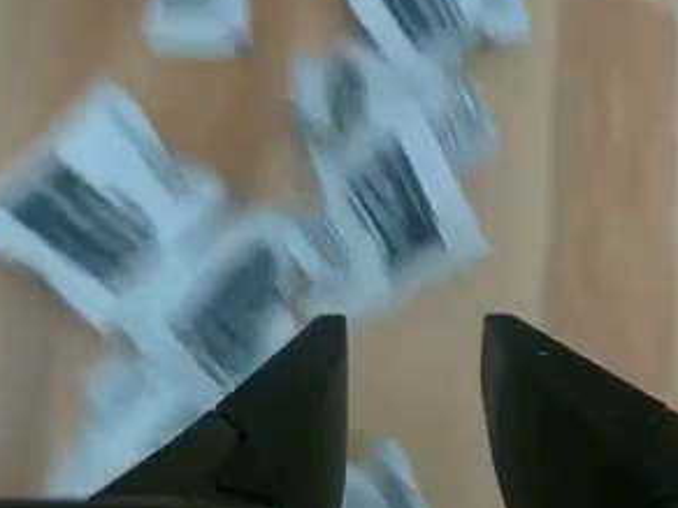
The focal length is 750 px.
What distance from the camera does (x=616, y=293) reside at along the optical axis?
0.763 ft

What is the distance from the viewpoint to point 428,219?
214 mm

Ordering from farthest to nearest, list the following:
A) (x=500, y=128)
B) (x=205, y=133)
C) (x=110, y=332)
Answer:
1. (x=500, y=128)
2. (x=205, y=133)
3. (x=110, y=332)

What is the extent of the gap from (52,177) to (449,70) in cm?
11.9

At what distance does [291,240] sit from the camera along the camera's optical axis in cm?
20.6

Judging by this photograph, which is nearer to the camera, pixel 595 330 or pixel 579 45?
pixel 595 330

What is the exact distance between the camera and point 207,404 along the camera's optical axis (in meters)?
0.191

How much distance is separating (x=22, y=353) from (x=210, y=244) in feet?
0.175

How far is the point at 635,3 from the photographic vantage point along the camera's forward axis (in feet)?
0.849

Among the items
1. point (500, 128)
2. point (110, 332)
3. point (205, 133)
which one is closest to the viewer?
point (110, 332)

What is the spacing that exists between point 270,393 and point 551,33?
8.07 inches

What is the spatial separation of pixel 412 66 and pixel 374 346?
0.276 ft

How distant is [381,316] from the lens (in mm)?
212

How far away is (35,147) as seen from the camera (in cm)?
19.8

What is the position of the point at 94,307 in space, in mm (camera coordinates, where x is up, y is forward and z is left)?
(-13, 188, 61)

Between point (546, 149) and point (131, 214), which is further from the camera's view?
point (546, 149)

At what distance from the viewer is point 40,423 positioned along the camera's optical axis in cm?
18.5

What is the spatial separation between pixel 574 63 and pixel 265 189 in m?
0.115

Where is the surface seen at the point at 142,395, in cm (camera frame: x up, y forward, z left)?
(-3.5, 18.7, 4.8)

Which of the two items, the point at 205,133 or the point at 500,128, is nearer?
the point at 205,133

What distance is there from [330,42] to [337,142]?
3.4cm

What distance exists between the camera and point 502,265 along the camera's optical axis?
8.86 inches

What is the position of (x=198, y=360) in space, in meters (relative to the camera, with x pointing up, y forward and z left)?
(-0.027, 0.192, 0.035)
